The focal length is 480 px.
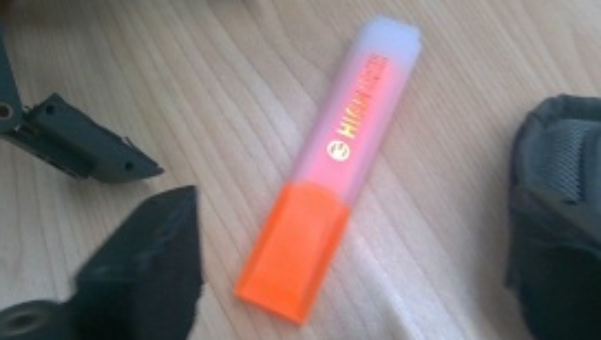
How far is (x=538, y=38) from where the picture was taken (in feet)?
0.66

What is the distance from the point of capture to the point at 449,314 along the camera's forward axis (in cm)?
15.0

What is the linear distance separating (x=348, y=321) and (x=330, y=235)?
0.092ft

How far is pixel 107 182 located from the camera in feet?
0.52

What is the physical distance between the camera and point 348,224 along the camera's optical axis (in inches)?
6.46

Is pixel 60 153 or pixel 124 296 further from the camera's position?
pixel 60 153

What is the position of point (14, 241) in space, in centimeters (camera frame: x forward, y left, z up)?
(16.0, 9.5, -2.4)

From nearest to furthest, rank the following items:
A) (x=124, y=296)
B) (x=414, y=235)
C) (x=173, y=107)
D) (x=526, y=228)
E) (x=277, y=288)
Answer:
(x=124, y=296), (x=526, y=228), (x=277, y=288), (x=414, y=235), (x=173, y=107)

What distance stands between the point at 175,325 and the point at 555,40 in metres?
0.19

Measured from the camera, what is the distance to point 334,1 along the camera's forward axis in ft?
0.69

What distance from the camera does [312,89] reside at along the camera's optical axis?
18.8cm

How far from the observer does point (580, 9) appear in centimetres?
20.9

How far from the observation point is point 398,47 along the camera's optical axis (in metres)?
0.18

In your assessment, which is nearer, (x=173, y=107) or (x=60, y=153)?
(x=60, y=153)

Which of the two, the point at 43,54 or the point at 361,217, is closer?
the point at 361,217

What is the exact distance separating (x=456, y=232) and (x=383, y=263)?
2.8 centimetres

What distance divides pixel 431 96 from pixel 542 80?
1.83 inches

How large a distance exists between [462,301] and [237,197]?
0.08 meters

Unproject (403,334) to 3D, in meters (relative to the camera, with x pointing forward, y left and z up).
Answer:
(0.148, -0.032, -0.052)

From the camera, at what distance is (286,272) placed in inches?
5.57

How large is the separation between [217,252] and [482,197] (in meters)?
0.10

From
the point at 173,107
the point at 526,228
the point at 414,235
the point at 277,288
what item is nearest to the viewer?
the point at 526,228

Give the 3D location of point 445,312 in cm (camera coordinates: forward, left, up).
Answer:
(15.1, -4.7, -4.6)
